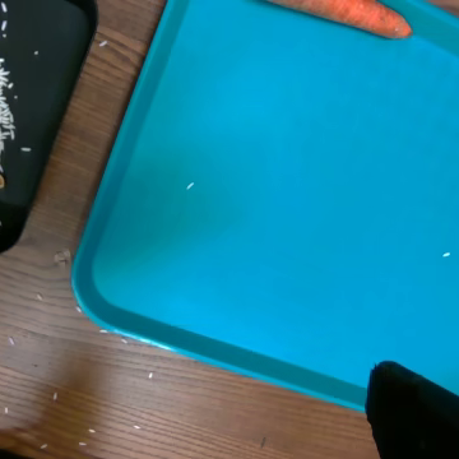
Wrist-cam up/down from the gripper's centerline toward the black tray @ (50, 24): up
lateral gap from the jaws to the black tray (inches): left by 3.2
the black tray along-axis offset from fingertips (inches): 9.4
